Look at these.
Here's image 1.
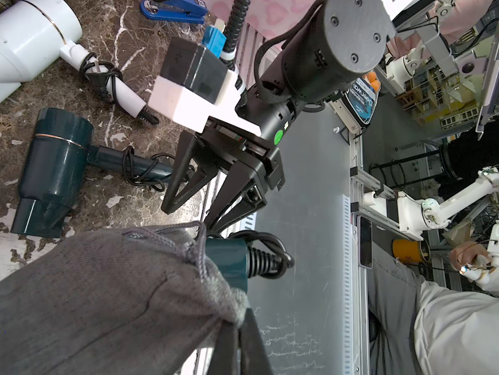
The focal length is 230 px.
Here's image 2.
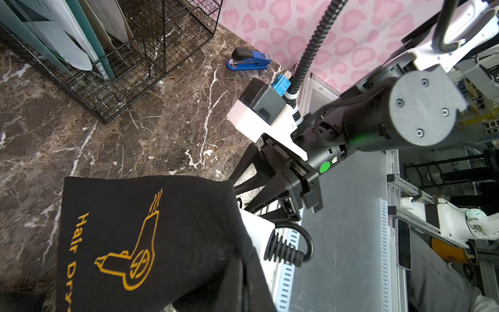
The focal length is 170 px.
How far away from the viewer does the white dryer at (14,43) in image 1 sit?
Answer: about 27.6 centimeters
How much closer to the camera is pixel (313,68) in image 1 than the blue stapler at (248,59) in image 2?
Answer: 35.9 centimeters
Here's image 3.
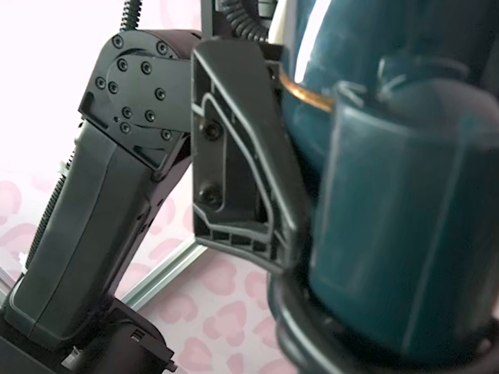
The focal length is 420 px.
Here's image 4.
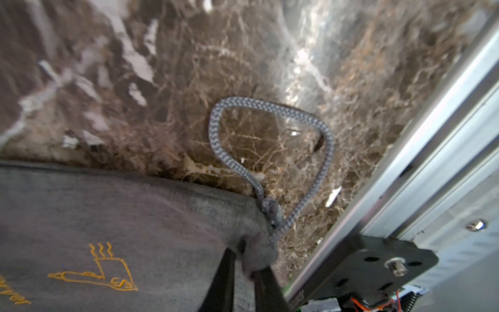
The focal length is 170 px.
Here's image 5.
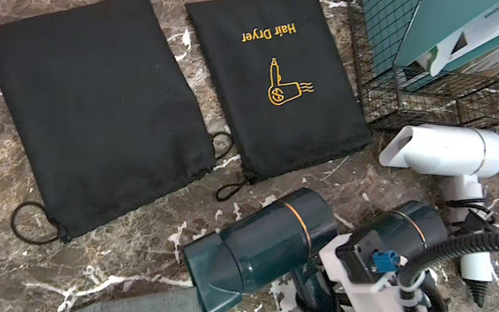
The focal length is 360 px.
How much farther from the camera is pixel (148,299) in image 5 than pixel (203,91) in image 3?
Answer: 24.6 centimeters
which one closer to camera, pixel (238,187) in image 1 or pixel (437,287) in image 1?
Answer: pixel (238,187) in image 1
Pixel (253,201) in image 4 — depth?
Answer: about 9.4 centimeters
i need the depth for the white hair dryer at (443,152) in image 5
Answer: about 51.9 centimeters
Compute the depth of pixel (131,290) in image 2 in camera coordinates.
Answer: about 11.4 centimeters
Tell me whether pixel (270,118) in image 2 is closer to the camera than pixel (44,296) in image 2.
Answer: yes
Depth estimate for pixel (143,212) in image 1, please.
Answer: about 38.5 centimeters
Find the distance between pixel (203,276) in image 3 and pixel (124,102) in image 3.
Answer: about 44.9 centimeters
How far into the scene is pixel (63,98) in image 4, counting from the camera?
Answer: about 6.6 centimeters
